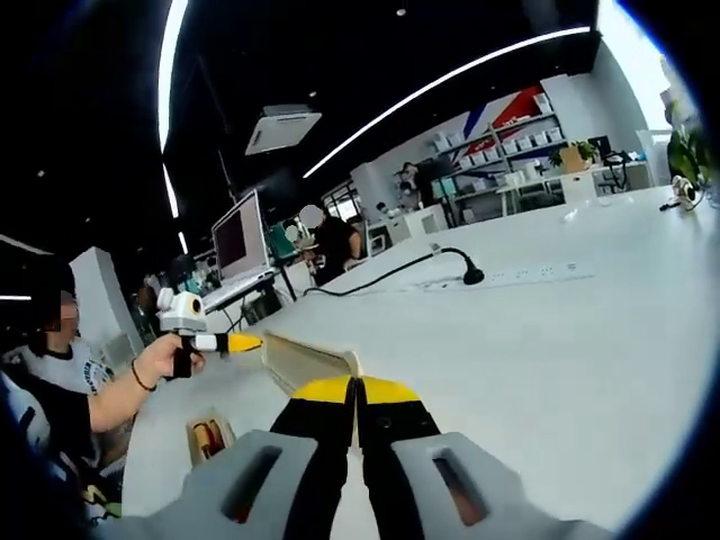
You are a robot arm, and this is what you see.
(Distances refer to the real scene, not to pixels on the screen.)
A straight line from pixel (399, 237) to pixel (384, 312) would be 10.5 feet long.
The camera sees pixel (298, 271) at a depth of 7.2 feet.
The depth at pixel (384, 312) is 1.3 feet.
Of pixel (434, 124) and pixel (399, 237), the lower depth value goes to pixel (399, 237).
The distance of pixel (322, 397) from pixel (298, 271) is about 7.2 feet.
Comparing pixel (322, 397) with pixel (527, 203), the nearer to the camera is pixel (322, 397).
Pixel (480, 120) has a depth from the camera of 12.2 feet.
